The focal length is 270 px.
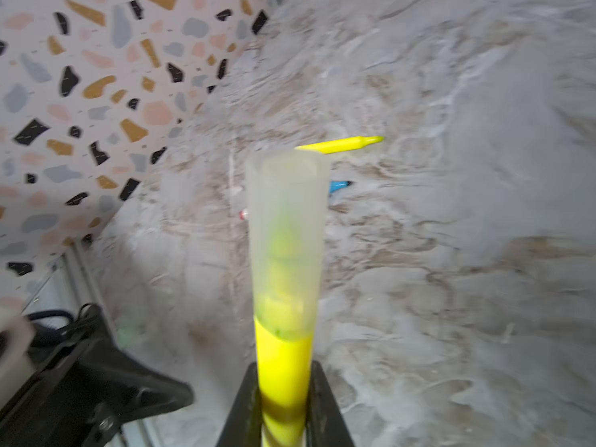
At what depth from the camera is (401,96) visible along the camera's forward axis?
1.215 ft

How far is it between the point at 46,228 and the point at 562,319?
787 mm

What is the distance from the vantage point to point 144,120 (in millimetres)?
579

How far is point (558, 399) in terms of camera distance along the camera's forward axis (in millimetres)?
203

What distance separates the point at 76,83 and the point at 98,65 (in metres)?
0.051

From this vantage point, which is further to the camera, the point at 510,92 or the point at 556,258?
the point at 510,92

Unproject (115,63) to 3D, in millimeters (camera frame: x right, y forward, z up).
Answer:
(-357, 507, 293)

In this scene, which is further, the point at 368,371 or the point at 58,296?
the point at 58,296

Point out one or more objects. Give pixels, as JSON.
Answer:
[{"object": "clear cap", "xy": [287, 241]}]

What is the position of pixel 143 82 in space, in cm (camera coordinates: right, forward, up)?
(-32.7, 55.0, 27.8)

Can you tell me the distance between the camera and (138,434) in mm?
321

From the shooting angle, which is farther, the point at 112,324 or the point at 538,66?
the point at 112,324

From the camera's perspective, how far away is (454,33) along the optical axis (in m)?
0.378

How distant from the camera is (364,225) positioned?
1.037 ft

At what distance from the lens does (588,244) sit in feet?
0.762

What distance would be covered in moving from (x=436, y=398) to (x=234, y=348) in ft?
0.685

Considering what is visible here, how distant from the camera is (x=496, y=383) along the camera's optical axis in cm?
21.9

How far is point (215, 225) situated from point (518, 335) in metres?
0.367
